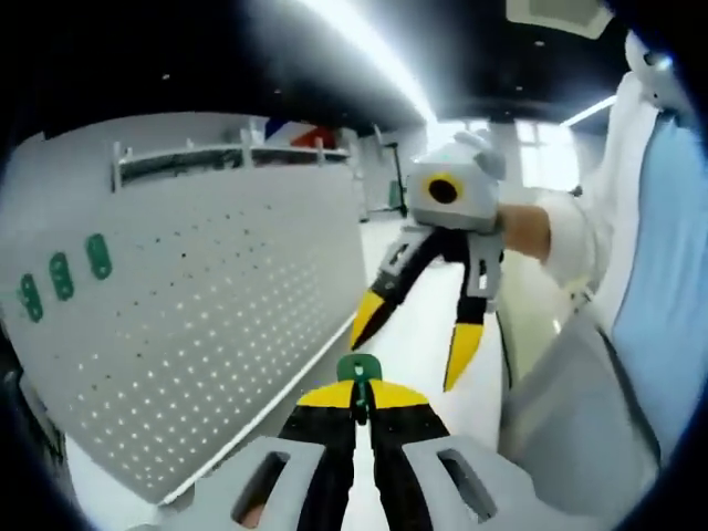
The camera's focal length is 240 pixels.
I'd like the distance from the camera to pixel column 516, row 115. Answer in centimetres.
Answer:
Approx. 324 cm
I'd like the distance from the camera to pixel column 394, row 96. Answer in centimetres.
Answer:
Approx. 321 cm
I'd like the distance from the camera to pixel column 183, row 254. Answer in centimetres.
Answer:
Approx. 22 cm
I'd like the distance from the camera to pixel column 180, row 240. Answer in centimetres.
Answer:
Approx. 21 cm
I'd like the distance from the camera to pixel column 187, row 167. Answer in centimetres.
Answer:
Approx. 203 cm
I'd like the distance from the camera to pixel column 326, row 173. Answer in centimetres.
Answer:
Approx. 47 cm
